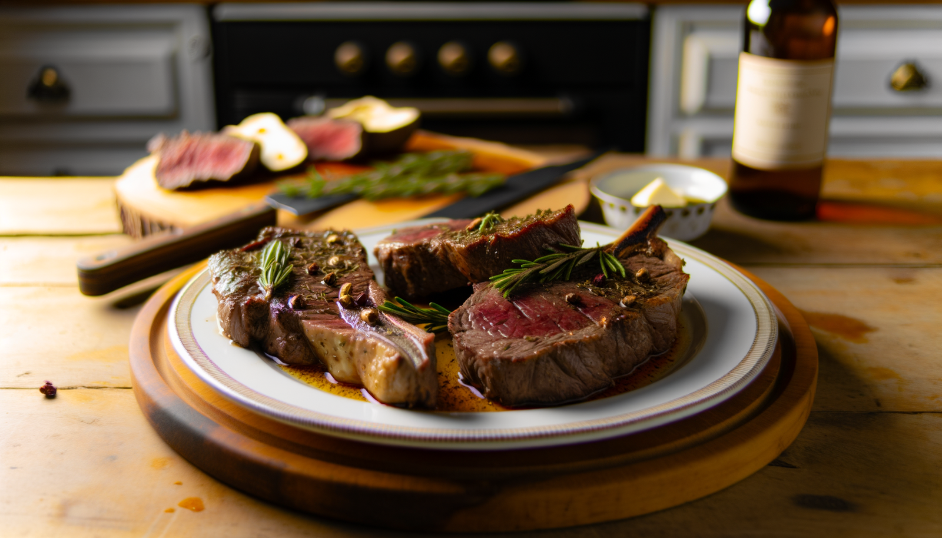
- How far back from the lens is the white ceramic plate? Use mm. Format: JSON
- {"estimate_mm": 465}
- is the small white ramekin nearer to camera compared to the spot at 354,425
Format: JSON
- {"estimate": false}
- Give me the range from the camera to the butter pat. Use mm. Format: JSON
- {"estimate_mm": 701}
